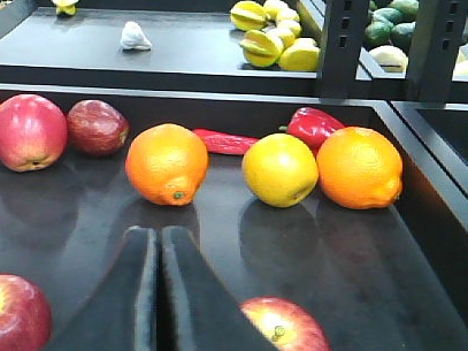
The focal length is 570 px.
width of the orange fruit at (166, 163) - 3.5 in
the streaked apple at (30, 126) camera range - 26.6 in
